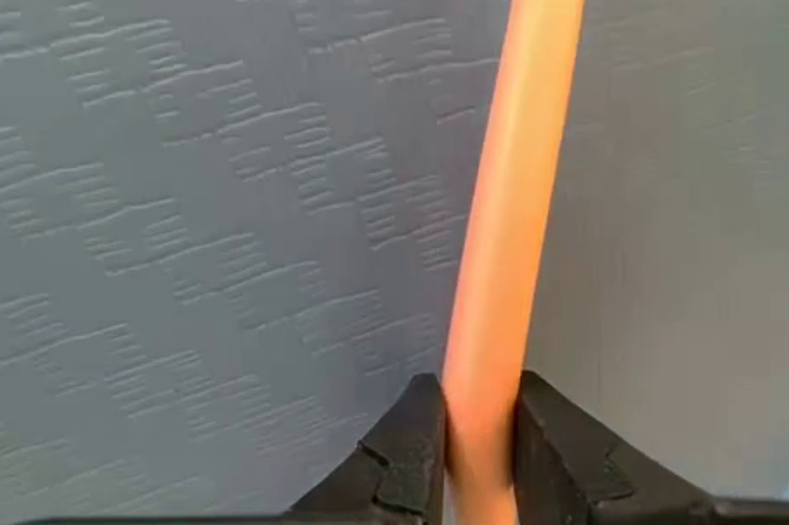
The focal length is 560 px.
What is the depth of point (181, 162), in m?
0.087
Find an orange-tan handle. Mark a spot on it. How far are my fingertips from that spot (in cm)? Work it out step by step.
Where the fingertips would meet: pixel (474, 396), depth ≈ 10.9 cm
Orange-tan handle: pixel (500, 265), depth ≈ 8.7 cm
Forward = object depth - fingertip depth = 8.7 - 10.9 = -2.2 cm
Right of the fingertips ≈ 0.2 cm
Down from the fingertips ≈ -2.4 cm
Straight-line distance = sqrt(forward^2 + right^2 + down^2) = sqrt((-2.2)^2 + 0.2^2 + (-2.4)^2) = 3.3 cm
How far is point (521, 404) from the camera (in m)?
0.091
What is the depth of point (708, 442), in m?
0.151
